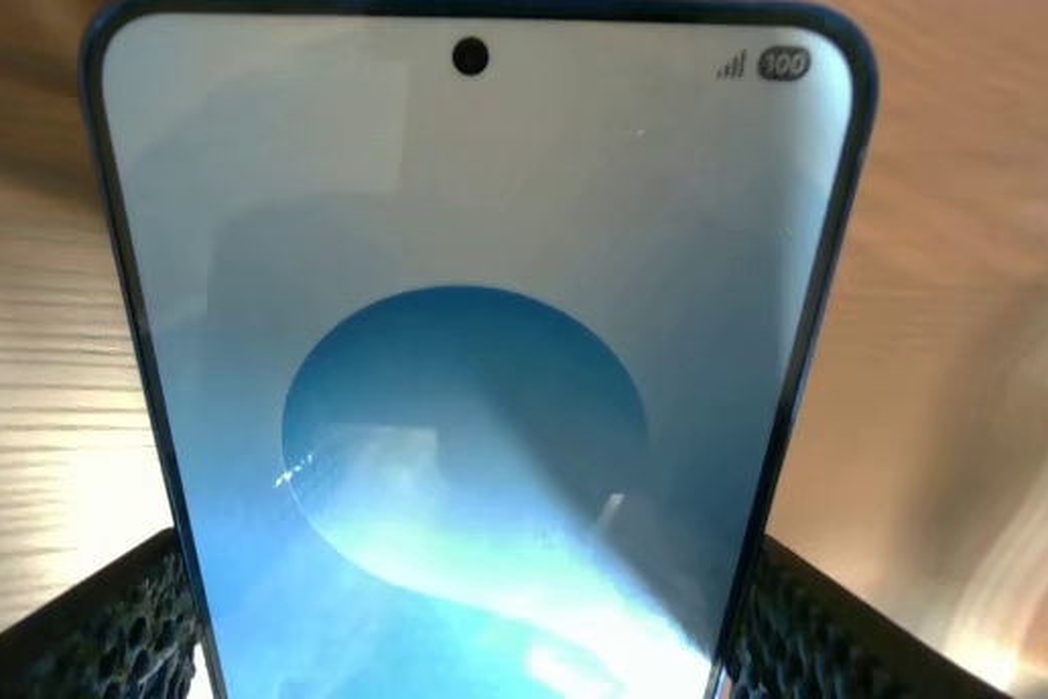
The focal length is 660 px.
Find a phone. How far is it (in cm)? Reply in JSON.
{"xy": [478, 204], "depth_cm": 6.7}
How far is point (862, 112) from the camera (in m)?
0.06
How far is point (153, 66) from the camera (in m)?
0.06
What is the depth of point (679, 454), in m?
0.08
